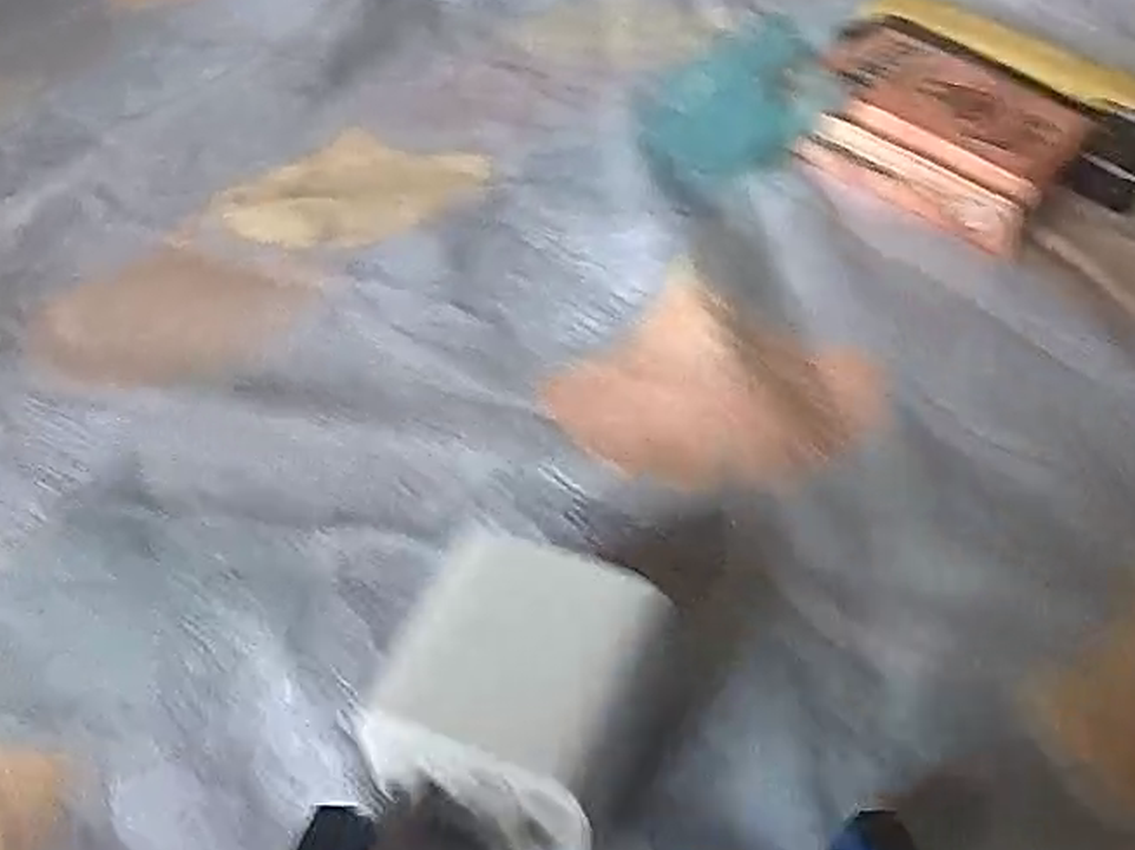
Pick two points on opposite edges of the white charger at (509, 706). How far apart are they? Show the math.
Physical size ≈ 3.1 cm
Opposite edges: (463, 819), (573, 554)
Size in pixels = √((573 − 463)² + (819 − 554)²) = 287 px
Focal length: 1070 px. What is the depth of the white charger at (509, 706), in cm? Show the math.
Depth = focal length × physical size / size in pixels = 1070 × 3.1 / 287 = 11.6 cm
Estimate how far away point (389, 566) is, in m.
0.15
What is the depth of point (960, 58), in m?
0.21
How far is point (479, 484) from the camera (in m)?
0.16
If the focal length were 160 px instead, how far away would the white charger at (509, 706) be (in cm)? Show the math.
Depth = focal length × physical size / size in pixels = 160 × 3.1 / 287 = 1.7 cm
